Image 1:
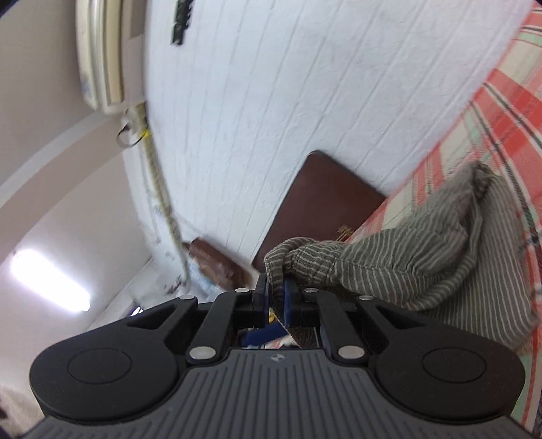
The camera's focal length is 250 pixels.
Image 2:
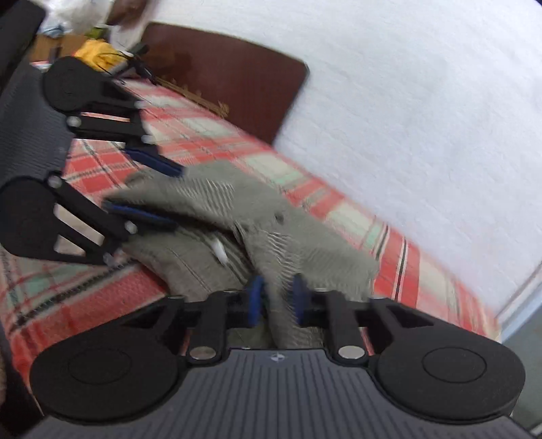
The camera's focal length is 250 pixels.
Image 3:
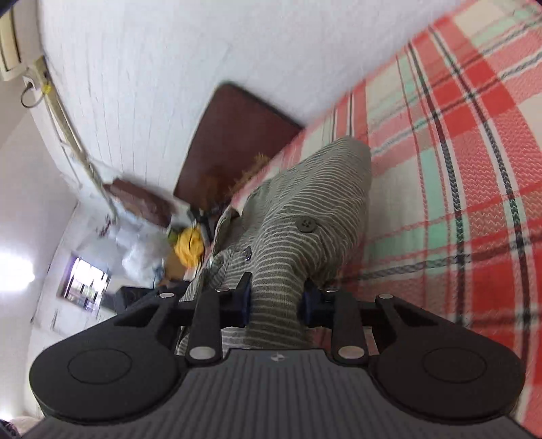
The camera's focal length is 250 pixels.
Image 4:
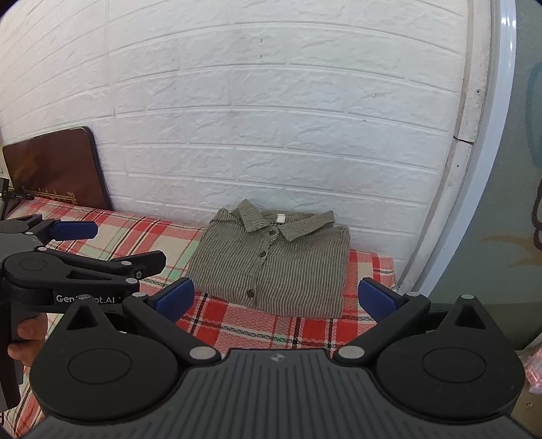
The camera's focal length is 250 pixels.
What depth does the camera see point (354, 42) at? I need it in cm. Roughly 31.6 cm
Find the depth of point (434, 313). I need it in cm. Roughly 7.7 cm
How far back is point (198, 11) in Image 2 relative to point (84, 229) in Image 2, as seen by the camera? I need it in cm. Roughly 46.6 cm
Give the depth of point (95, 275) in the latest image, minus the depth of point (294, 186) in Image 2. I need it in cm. -39.1 cm
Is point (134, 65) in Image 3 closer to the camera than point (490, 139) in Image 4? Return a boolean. False
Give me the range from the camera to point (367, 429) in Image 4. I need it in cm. Roughly 3.3 cm
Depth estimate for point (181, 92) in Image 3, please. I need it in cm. Roughly 62.4 cm
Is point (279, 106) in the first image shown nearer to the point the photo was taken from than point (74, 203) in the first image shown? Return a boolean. True
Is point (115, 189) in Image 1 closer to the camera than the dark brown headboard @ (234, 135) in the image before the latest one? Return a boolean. False
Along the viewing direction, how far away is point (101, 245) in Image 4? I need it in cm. Roughly 47.3 cm
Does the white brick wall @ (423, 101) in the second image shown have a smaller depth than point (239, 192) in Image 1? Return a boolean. True
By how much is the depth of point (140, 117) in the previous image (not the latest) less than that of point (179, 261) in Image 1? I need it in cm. 135.0 cm
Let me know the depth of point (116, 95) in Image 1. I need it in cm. Roughly 79.0 cm
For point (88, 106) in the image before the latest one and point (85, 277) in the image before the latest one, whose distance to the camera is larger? Point (85, 277) in the image before the latest one
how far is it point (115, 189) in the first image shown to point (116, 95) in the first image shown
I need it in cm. Roughly 91.1 cm
